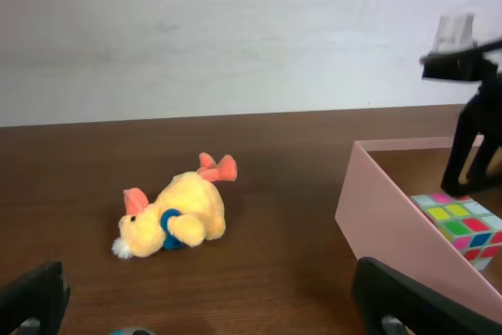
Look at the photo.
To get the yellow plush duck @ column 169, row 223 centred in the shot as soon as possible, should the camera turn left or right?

left

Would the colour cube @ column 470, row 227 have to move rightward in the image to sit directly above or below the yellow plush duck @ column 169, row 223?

no

